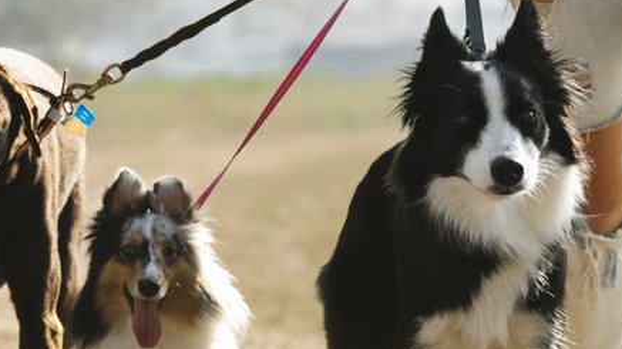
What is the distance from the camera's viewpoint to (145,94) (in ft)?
240

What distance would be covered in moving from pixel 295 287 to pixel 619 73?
14666mm

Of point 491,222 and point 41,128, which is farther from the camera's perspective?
point 41,128

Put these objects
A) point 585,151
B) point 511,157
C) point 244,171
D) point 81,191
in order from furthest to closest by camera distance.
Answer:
1. point 244,171
2. point 81,191
3. point 585,151
4. point 511,157

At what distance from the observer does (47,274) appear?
30.5 ft

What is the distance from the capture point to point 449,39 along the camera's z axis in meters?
8.04

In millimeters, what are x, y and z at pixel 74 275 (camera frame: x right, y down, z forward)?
(-767, 328, 10336)

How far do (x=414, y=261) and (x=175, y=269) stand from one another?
84 centimetres

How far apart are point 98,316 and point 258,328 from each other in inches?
449

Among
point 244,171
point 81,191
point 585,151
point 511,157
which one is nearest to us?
point 511,157

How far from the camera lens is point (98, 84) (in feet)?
30.0

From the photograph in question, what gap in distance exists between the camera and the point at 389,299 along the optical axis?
28.0ft

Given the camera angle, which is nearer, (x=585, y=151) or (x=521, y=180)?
(x=521, y=180)

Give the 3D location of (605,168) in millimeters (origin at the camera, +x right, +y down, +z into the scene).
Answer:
(863, -16, 9235)

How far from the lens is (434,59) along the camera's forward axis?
805 centimetres

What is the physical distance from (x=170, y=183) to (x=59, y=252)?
4.25ft

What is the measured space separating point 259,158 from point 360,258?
39893 millimetres

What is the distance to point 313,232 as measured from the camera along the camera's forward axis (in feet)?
97.4

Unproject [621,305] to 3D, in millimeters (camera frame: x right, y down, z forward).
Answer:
(952, 402, 9681)

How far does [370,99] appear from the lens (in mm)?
76257

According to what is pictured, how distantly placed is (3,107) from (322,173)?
106 ft

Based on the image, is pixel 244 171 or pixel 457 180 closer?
pixel 457 180

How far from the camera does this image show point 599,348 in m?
9.65
